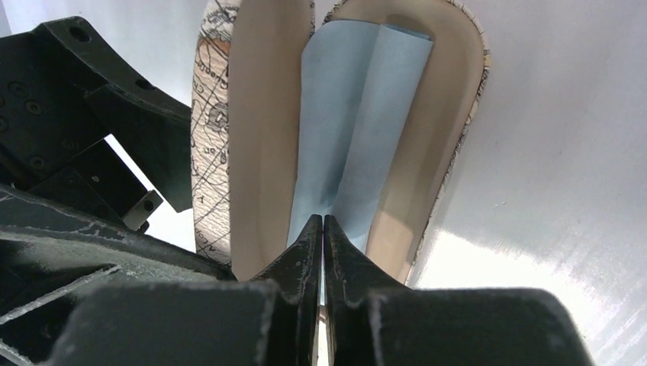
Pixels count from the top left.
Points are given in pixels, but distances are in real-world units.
The spot at (138, 161) and the spot at (627, 138): distance? Round it. Tell me briefly.
=> Looks like 20 centimeters.
The spot at (187, 33) and the spot at (116, 230): distance? Round it. Tell me briefly.
=> Looks like 16 centimeters.
The spot at (482, 192) and the spot at (72, 299): distance? Round it. Tell me briefly.
=> Looks like 15 centimeters.
How much greater is the camera distance to the spot at (482, 192) than to the spot at (627, 138)? Round it. Tell me briefly.
=> Looks like 3 centimeters.
Can you tell me whether the spot at (130, 201) or the spot at (72, 299) is closer to the camera? Answer in a sentence.
=> The closer one is the spot at (72, 299).
